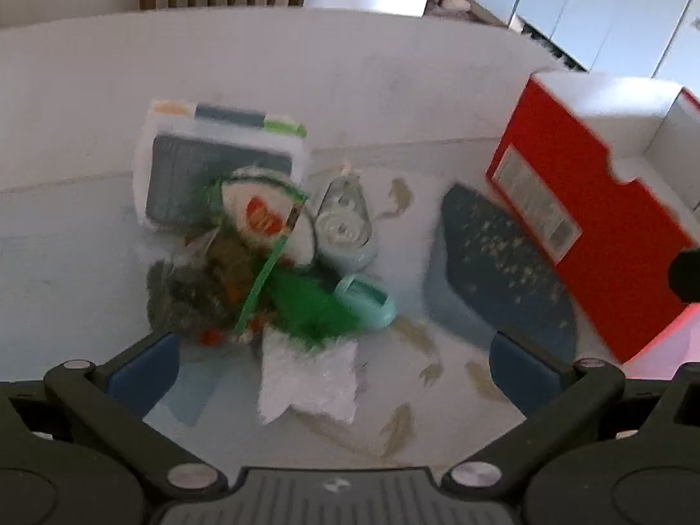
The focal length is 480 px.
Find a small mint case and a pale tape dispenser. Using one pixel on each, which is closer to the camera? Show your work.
Small mint case: pixel (373, 305), depth ~ 27.8 cm
Pale tape dispenser: pixel (344, 227), depth ~ 32.6 cm
Compare the depths: 27.8 < 32.6
Answer: small mint case
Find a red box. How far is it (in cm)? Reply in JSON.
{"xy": [586, 208], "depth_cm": 31.6}
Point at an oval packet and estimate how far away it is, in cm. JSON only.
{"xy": [270, 217], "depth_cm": 25.7}
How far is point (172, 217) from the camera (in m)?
0.31
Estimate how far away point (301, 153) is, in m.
0.32
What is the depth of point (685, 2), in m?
1.55
